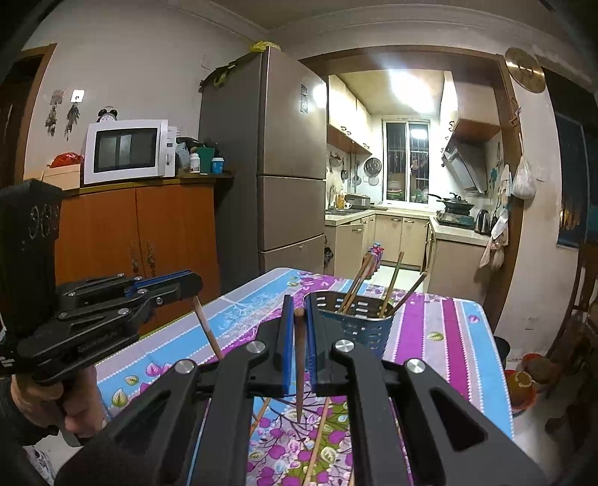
**Quick one: depth of the spot at (246, 196), in feet? Roughly is fine.**
3 ft

**Find the depth of the spot at (451, 289).
Options: 5 ft | 2 ft**
5 ft

**what depth is the spot at (139, 161) at
In feet, please. Roughly is fine.**
2 ft

**Depth to the spot at (409, 152), please.
Options: 21 ft | 10 ft | 43 ft**
10 ft

**Between the spot at (475, 258) and the spot at (330, 223), what's closest to the camera?
Options: the spot at (475, 258) | the spot at (330, 223)**
the spot at (475, 258)

**Checking: how far is the spot at (215, 123) from my camera right now?
Options: 4 ft | 7 ft | 12 ft**
4 ft

**need distance the spot at (139, 161) to the spot at (409, 152)
Options: 8 ft | 4 ft | 6 ft | 12 ft**
12 ft

